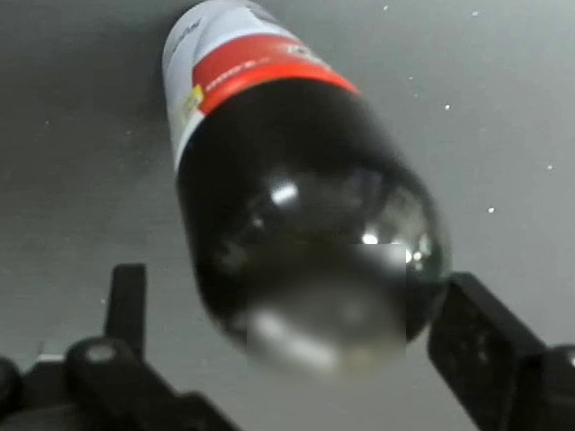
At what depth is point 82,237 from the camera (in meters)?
0.33

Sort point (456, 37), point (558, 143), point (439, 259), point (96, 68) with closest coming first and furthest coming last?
point (439, 259) < point (96, 68) < point (456, 37) < point (558, 143)

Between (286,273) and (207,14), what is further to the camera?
(207,14)

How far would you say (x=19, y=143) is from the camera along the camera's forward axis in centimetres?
30.5

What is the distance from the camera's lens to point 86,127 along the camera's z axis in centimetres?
30.9

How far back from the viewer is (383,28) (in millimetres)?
317

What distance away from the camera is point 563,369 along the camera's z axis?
12.8 centimetres

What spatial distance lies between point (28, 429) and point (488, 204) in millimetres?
288

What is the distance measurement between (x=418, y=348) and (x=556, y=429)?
0.950 ft

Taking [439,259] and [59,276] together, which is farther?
[59,276]

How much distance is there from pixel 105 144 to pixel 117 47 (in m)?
0.04

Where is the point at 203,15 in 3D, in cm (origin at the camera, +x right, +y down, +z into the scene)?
(-3.2, -7.5, 27.3)

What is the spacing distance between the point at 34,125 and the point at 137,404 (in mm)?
232

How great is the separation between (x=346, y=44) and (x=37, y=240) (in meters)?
0.16

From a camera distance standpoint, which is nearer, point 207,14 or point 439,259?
point 439,259

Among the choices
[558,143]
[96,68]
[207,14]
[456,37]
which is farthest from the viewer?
[558,143]

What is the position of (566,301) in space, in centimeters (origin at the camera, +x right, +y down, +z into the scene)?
(13.5, 4.3, 39.1)

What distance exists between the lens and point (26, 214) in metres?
0.32

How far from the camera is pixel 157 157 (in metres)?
0.32

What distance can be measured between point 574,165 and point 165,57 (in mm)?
196

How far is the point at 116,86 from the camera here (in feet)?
1.00

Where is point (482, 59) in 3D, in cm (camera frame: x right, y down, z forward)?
(8.1, -6.6, 33.1)

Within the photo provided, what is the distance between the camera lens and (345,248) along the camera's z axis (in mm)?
141
